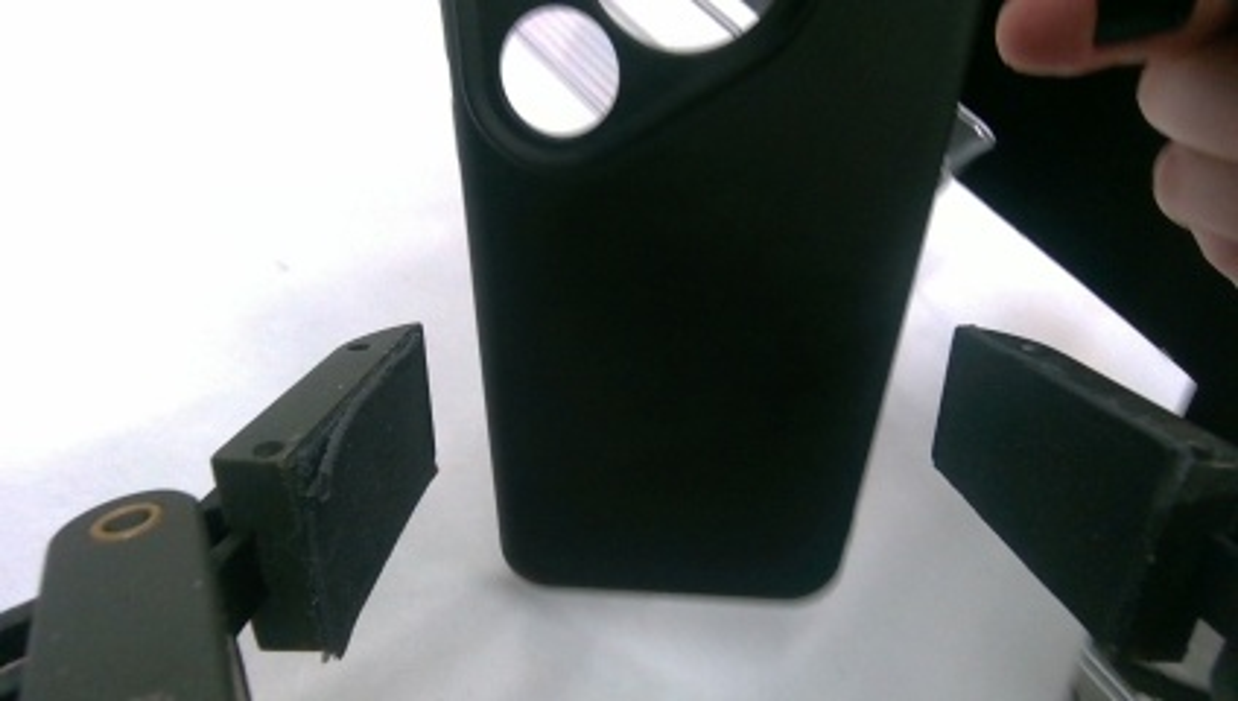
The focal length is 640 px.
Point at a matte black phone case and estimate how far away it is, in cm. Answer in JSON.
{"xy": [687, 308], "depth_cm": 10.9}
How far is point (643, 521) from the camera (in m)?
0.13
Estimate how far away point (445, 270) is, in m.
0.21
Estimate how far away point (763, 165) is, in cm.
9.6
